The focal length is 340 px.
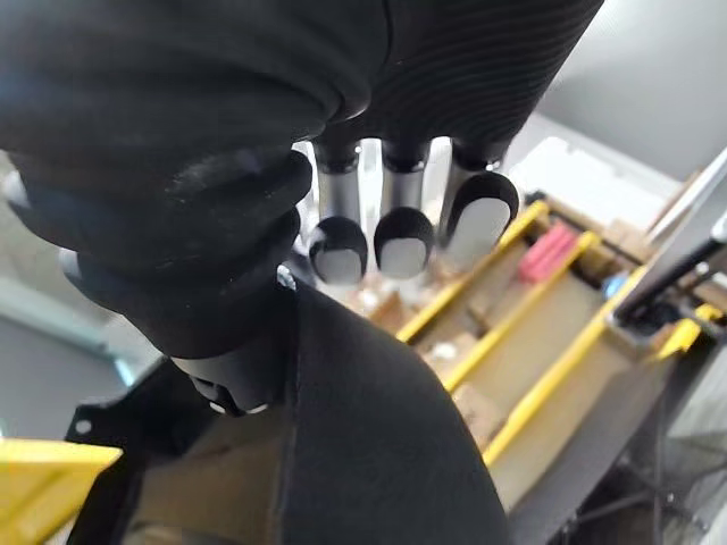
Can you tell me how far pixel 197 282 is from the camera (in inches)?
2.40

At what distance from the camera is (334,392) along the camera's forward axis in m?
0.07

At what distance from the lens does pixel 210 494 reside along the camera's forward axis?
9.0cm

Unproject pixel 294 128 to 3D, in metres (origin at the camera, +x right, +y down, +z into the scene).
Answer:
(-0.010, -0.027, 0.059)

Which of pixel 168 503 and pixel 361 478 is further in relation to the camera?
pixel 168 503

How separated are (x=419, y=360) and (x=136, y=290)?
0.07 metres

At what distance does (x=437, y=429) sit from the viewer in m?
0.07

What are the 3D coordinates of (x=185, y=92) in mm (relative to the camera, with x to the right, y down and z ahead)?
(-20, -23, 41)

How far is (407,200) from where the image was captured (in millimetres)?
114

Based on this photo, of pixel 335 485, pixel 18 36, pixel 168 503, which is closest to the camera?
pixel 18 36

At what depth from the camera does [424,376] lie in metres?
0.08

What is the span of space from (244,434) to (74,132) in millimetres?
74

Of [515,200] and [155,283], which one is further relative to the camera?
[515,200]

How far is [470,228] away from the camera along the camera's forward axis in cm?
10.5

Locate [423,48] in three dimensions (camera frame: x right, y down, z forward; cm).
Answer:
(1.2, -4.2, 6.1)

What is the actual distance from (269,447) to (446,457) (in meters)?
0.04

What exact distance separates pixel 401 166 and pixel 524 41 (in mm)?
46

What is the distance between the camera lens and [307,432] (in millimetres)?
62

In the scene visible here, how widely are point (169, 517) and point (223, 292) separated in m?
0.09

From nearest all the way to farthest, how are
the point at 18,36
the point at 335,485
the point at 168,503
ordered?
the point at 18,36 < the point at 335,485 < the point at 168,503

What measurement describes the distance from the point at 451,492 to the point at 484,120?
80mm

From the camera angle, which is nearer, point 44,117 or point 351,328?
point 44,117

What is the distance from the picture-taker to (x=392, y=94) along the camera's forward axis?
0.233 feet
